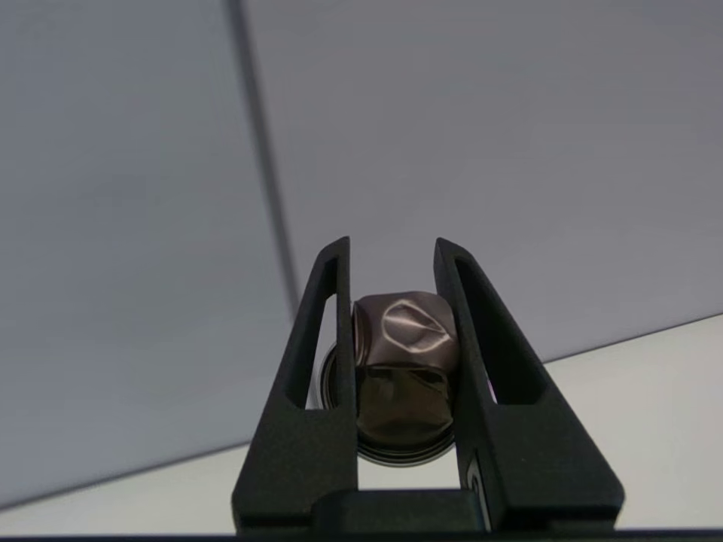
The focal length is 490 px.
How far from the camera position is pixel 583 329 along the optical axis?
34.8 centimetres

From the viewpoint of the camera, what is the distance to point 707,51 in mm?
247

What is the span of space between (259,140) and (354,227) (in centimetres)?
6.6

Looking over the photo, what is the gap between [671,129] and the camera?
269 mm

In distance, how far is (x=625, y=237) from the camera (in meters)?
0.310

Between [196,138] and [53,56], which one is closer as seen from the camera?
[53,56]

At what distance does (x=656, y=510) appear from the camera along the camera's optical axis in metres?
0.277

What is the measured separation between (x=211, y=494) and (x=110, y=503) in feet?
0.204

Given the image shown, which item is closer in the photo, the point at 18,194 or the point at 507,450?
the point at 507,450

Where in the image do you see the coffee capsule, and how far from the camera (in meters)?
(404,354), 0.092 meters

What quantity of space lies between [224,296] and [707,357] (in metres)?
0.347

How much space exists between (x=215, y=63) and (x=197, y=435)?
0.218 m

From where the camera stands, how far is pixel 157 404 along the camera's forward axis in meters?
0.273

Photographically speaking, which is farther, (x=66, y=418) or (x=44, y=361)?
(x=66, y=418)

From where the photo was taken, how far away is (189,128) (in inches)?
7.83

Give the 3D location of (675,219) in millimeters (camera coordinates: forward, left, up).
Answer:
(312, -203, 33)

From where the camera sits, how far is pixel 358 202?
24.1 centimetres

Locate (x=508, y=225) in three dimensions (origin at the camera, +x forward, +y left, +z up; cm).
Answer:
(27.7, -8.4, 2.6)
